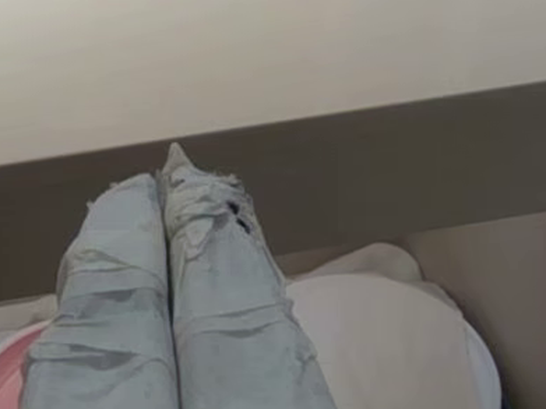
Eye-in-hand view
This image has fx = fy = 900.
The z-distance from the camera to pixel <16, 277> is 45.1 cm.
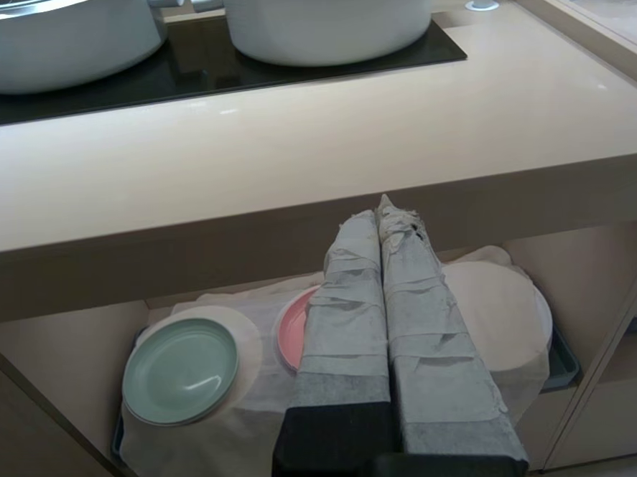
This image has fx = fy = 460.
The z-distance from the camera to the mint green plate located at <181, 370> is 78.5 cm.
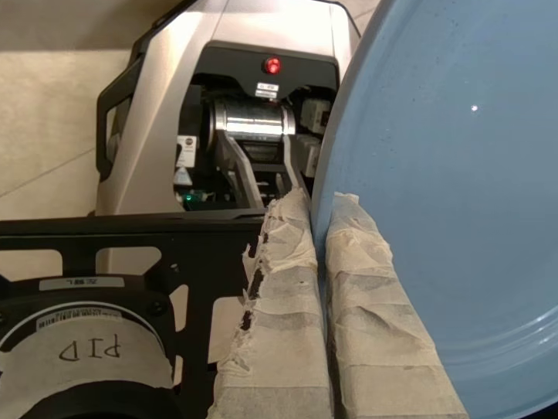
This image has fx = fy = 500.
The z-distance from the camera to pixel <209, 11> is 84.6 cm.
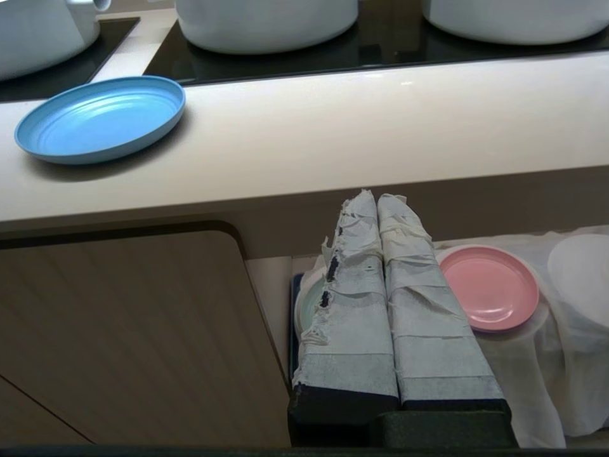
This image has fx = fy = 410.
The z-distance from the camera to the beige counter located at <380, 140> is 46.3 cm.
